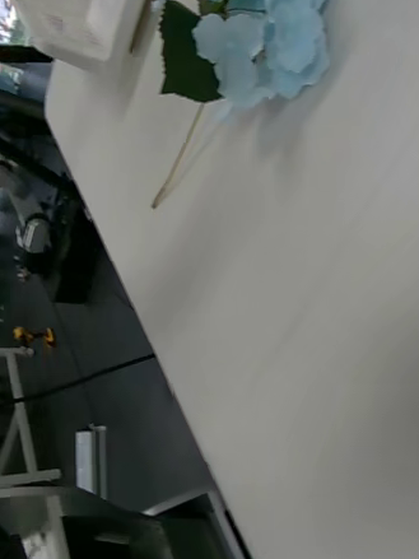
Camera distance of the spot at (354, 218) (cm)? It's about 34.9 centimeters away.
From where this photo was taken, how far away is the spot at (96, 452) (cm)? 240.4 centimeters or so.
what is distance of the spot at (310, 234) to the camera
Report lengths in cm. About 38.4 centimeters.
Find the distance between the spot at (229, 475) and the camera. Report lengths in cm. Roughly 43.6 centimeters from the viewpoint.
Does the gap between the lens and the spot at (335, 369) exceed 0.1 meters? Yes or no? yes
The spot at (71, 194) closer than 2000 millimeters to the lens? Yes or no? yes
